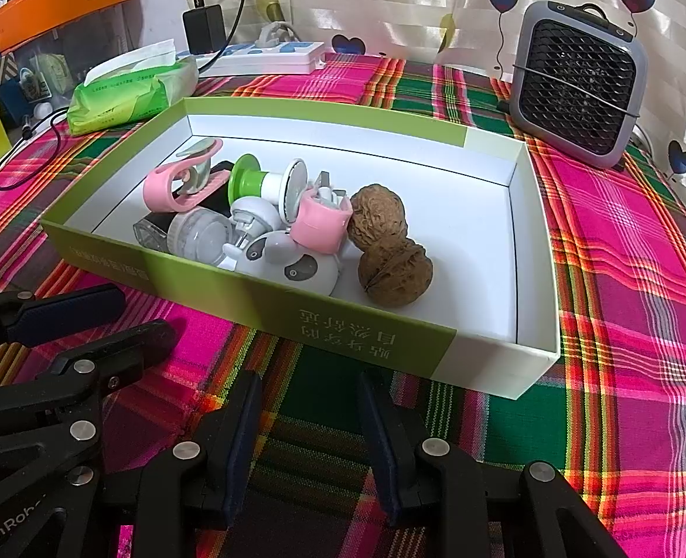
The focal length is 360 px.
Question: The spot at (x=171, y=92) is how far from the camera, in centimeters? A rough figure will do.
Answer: approx. 27 cm

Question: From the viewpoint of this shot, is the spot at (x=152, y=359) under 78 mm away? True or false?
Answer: false

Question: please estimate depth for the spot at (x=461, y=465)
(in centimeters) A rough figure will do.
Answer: approx. 7 cm

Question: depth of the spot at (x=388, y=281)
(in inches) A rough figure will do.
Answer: approx. 5 in

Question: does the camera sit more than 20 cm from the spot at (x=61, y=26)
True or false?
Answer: true

